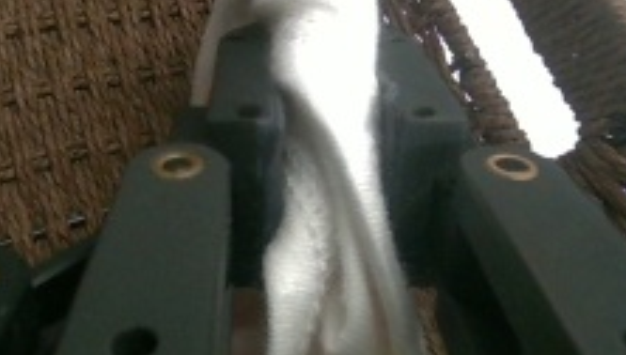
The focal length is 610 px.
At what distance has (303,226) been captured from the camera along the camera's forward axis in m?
0.093

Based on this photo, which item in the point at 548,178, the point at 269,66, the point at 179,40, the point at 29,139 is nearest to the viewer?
the point at 548,178

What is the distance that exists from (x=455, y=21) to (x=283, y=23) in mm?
124

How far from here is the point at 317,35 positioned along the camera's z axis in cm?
10.0

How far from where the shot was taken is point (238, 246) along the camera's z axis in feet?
0.298

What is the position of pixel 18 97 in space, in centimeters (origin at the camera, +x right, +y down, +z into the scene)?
(-9.9, -2.7, 19.7)

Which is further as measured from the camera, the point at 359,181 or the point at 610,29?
the point at 610,29

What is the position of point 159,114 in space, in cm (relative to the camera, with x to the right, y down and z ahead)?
(-5.5, -2.3, 21.5)

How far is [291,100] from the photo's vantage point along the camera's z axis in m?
0.096

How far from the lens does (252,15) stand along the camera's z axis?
0.112 meters

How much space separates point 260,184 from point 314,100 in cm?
1.7

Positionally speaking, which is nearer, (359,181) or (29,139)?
(359,181)

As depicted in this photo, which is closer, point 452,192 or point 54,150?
point 452,192

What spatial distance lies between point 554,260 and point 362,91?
0.043m

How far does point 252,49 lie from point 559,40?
0.111m

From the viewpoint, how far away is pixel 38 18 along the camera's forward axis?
20.8cm

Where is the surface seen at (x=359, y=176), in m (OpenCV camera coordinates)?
(0.007, 0.000, 0.091)

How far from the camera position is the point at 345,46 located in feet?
0.332

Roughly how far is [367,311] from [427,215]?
0.69 inches

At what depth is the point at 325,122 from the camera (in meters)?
0.093

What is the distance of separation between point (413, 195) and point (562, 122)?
0.791 ft

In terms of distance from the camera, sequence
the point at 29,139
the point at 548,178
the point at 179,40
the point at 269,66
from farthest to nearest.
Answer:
the point at 179,40, the point at 29,139, the point at 269,66, the point at 548,178

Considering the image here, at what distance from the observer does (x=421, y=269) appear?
0.098m
